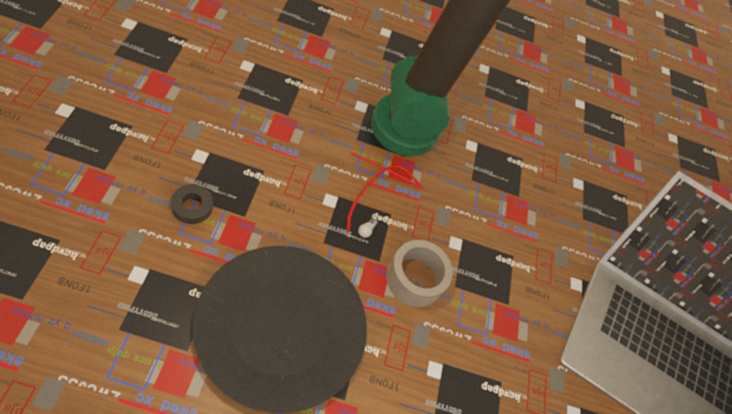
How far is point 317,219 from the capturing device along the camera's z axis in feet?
3.260

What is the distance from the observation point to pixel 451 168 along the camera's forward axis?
113.1cm

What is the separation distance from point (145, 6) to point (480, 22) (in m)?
0.697

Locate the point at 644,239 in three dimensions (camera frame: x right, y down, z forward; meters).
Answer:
(0.515, 0.060, 1.046)

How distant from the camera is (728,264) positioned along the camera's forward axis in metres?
1.014

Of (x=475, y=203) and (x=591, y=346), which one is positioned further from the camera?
(x=475, y=203)

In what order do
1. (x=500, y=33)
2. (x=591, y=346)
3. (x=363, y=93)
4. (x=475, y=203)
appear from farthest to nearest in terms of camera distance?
1. (x=500, y=33)
2. (x=363, y=93)
3. (x=475, y=203)
4. (x=591, y=346)

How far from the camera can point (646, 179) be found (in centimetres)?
125.3

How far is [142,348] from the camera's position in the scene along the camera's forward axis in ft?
2.666

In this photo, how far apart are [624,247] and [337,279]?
0.551 m

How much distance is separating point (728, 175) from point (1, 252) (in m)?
1.481

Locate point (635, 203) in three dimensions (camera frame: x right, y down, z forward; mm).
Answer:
(576, -8, 1208)

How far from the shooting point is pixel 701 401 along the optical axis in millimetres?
981

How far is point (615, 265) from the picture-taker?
1077 mm

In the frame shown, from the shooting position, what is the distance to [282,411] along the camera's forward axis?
79.8cm

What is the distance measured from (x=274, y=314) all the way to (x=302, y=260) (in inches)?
4.00

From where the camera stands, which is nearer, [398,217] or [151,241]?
[151,241]
